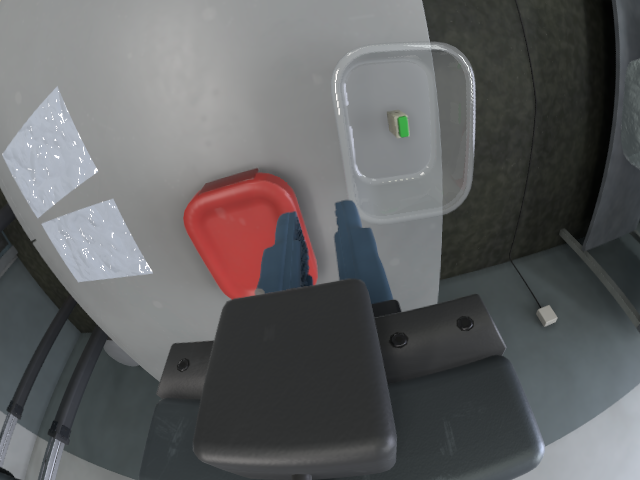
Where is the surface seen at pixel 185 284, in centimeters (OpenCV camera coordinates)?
(-15.5, 5.1, 30.0)

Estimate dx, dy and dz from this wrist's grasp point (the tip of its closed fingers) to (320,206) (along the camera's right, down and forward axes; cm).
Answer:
(0.0, -2.3, 9.1)

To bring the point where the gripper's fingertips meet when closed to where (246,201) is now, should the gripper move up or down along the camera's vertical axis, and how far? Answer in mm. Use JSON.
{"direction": "up", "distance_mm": 23}

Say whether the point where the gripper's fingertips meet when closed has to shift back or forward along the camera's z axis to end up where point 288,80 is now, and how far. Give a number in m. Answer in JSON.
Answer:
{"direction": "forward", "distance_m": 0.027}

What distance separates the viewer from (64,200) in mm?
225

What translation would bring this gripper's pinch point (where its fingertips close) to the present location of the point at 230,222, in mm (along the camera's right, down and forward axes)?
(-75, -8, 70)

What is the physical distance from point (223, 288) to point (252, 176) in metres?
0.12

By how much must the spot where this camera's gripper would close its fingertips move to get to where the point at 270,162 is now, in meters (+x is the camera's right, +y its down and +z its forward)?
(-0.041, -0.056, 0.065)

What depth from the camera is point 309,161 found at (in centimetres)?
22.4

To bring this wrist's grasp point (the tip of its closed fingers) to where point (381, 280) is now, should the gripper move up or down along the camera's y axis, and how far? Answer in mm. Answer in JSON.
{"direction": "down", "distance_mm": 21}

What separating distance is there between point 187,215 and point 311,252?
112 millimetres

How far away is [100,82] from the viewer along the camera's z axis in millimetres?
165

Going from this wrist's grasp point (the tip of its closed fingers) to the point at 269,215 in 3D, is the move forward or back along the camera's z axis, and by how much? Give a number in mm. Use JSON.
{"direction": "forward", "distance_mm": 68}

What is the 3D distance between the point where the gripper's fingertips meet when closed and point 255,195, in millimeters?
77

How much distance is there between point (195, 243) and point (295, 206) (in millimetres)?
96

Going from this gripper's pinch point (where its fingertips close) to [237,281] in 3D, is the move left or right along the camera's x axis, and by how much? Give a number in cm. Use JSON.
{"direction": "left", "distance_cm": 8.1}

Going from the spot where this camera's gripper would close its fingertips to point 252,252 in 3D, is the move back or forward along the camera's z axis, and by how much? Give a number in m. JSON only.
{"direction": "forward", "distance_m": 0.089}

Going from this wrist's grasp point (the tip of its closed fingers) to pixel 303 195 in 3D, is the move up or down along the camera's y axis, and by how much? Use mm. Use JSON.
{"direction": "up", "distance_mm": 31}

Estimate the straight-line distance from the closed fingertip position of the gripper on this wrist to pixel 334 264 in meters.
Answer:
0.14

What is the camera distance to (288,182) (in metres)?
0.23
